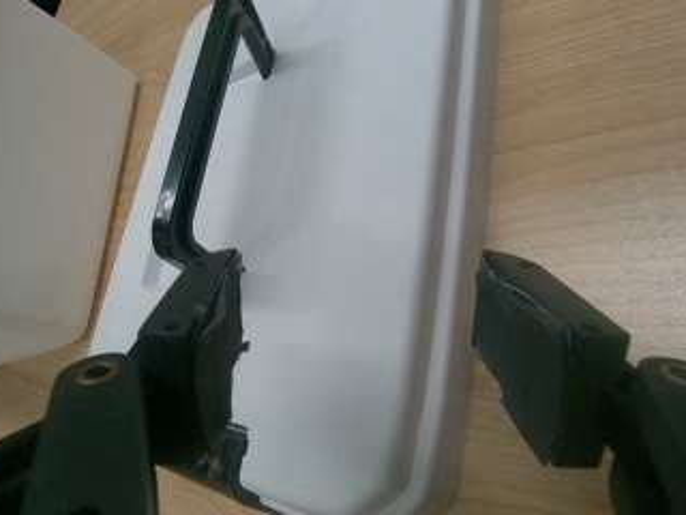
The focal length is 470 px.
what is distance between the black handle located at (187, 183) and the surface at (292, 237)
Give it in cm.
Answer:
3.9 centimeters
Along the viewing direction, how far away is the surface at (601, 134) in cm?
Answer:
13.9 centimeters
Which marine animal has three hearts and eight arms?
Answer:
The octopus
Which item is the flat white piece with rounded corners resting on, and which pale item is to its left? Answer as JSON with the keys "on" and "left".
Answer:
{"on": "wood-grain surface", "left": "white box-like object"}
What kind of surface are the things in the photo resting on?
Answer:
A light wood-grain surface
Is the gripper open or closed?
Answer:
The gripper is open.
